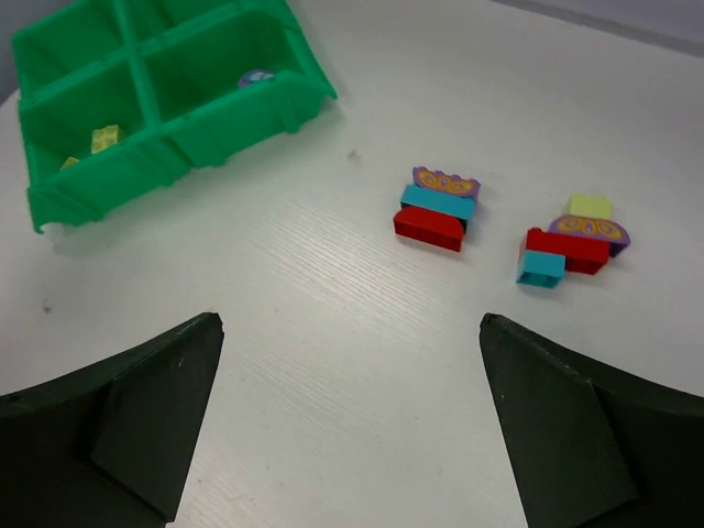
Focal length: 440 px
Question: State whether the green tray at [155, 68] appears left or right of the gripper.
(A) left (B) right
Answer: (A)

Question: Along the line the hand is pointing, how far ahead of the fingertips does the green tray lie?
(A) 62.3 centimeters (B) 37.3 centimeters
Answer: (B)

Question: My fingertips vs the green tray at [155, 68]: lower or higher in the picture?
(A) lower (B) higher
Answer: (A)

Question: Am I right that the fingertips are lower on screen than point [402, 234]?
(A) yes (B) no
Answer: (A)

